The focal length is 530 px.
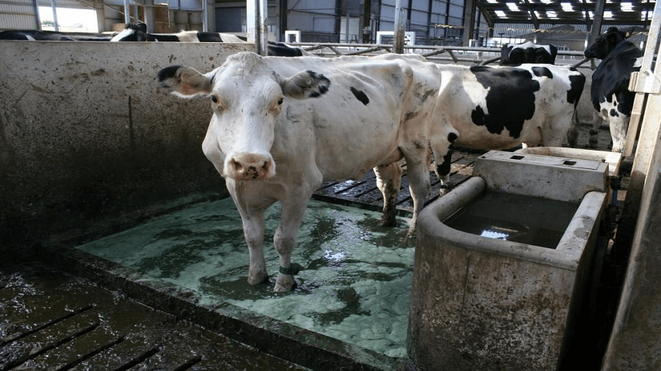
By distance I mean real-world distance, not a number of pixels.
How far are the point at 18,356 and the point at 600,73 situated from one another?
8820 mm

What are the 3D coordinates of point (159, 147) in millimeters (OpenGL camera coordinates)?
(-1874, 421, -5781)

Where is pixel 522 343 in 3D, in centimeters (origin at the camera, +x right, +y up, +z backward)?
(91, -75, -251)

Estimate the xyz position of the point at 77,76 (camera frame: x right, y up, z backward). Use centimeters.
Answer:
(-233, 101, -486)

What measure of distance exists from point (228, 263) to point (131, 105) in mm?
2010

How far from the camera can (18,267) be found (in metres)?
4.49

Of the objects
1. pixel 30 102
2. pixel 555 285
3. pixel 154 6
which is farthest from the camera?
pixel 154 6

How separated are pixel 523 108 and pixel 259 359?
4.89 m

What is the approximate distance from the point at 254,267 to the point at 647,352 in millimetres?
2741

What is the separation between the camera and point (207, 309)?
3.60 m

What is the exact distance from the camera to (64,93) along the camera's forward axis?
4.81 metres

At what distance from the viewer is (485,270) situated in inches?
98.3

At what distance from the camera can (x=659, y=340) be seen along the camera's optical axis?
7.09ft

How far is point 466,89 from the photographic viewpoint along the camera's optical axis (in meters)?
6.55

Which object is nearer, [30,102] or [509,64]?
[30,102]

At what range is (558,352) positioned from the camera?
2451mm

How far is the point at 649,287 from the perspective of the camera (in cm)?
212

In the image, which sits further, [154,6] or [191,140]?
[154,6]

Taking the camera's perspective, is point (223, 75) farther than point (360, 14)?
No

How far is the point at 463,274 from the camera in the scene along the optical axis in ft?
8.40

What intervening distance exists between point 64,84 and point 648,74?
490cm

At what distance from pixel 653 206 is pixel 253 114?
212 cm

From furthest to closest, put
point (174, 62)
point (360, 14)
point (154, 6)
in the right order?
point (360, 14), point (154, 6), point (174, 62)
